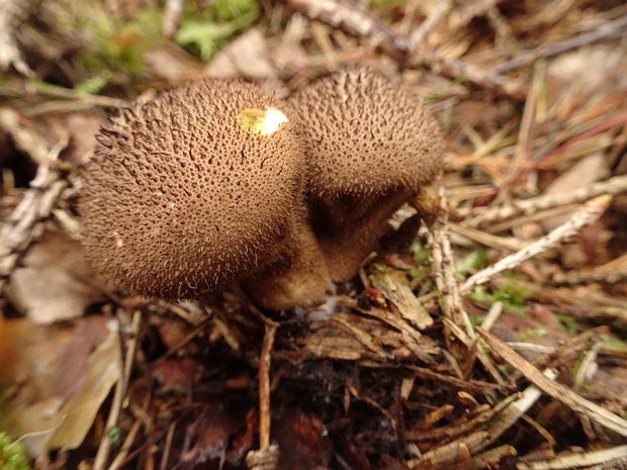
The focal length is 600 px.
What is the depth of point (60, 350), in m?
0.102
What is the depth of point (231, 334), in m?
0.101
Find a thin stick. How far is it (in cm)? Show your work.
Position in the image: (542, 243)
Endpoints: (461, 291), (611, 198)
Apparent span = sqrt((611 - 461)^2 + (291 - 198)^2) = 176 px
Real span ≈ 2.9 cm
Depth = focal length * real span / apparent span = 600 * 2.9 / 176 = 9.9 cm
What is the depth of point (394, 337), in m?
0.093
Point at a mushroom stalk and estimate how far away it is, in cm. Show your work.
Position in the image: (292, 273)
Endpoints: (267, 307), (317, 240)
Apparent span = sqrt((317 - 267)^2 + (307 - 240)^2) = 84 px
Real span ≈ 1.4 cm
Depth = focal length * real span / apparent span = 600 * 1.4 / 84 = 10.0 cm
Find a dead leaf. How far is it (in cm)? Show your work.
Position in the image: (55, 280)
Endpoints: (51, 322), (59, 231)
Apparent span = sqrt((59 - 51)^2 + (322 - 231)^2) = 91 px
Real span ≈ 1.7 cm
Depth = focal length * real span / apparent span = 600 * 1.7 / 91 = 11.2 cm
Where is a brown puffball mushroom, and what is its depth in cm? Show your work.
Position in the image: (201, 197)
Endpoints: (90, 161), (317, 246)
Apparent span = sqrt((317 - 90)^2 + (246 - 161)^2) = 242 px
Real span ≈ 3.2 cm
Depth = focal length * real span / apparent span = 600 * 3.2 / 242 = 7.9 cm
